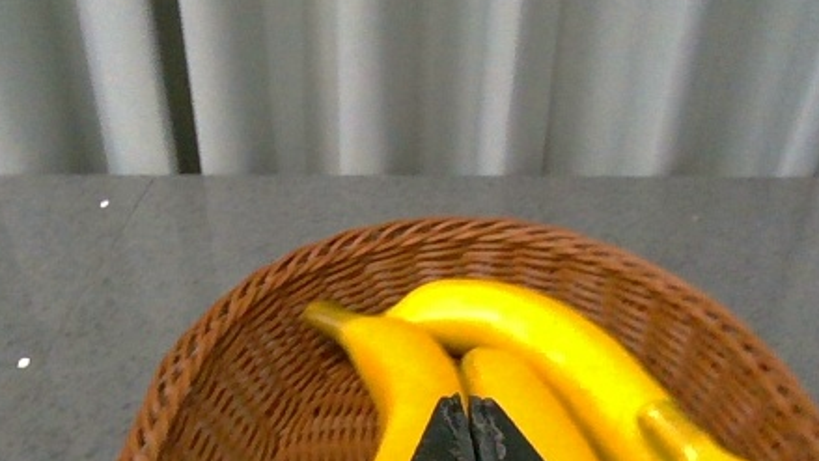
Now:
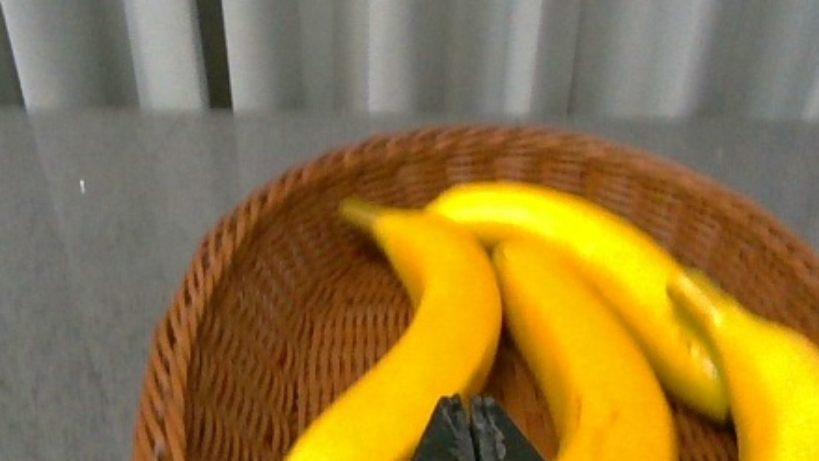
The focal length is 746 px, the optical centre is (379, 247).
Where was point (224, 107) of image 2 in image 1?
[194, 173]
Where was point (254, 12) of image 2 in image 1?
[222, 79]
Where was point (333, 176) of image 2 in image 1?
[298, 278]
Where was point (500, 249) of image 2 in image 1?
[470, 358]
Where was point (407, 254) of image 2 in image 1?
[373, 368]
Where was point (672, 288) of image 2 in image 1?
[644, 418]
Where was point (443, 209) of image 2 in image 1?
[412, 308]
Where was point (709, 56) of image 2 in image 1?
[683, 116]
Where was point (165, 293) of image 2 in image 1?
[126, 401]
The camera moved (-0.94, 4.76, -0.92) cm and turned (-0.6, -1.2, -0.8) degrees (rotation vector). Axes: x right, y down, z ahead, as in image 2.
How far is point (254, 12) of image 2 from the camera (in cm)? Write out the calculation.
Same point in image 1: (222, 79)
Lens distortion: small
With the camera's turn undone = (222, 79) rotated by (0.6, 1.2, 0.8) degrees = (240, 69)
Parallax in y = 69 - 12 = 57 px
Pixels from centre = 69 - 247 = -178 px
Depth = (focal length × move down - pixels from centre × move ahead) / parallax = (746 × 4.76 - (-178) × (-0.92)) / 57 = (3550.96 - 163.76) / 57 = 3387.2 / 57 = 59.4 cm
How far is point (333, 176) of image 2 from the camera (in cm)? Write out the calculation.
Same point in image 1: (298, 278)
Lens distortion: small
With the camera's turn undone = (298, 278) rotated by (0.6, 1.2, 0.8) degrees = (313, 269)
Parallax in y = 269 - 176 = 93 px
Pixels from centre = 269 - 247 = 22 px
Depth = (focal length × move down - pixels from centre × move ahead) / parallax = (746 × 4.76 - 22 × (-0.92)) / 93 = (3550.96 - (-20.24)) / 93 = 3571.2 / 93 = 38.4 cm
